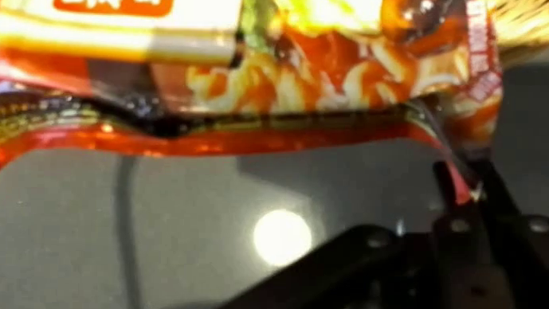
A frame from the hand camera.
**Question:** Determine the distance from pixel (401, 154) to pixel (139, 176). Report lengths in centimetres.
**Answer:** About 11.4 centimeters apart.

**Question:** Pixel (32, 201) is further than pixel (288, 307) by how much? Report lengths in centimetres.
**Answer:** Looks like 18.1 centimeters.

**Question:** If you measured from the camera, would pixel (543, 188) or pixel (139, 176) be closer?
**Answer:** That would be pixel (543, 188).

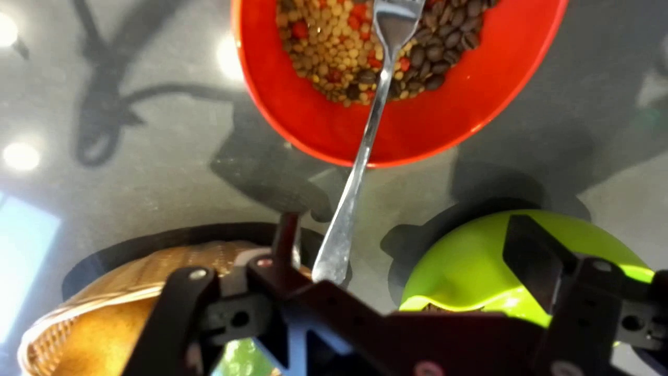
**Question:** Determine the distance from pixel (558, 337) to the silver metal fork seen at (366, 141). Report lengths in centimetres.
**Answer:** About 13.3 centimeters apart.

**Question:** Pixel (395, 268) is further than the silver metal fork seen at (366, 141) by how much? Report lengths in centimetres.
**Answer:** Looks like 15.9 centimeters.

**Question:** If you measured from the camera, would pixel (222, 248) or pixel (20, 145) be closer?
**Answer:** That would be pixel (20, 145).

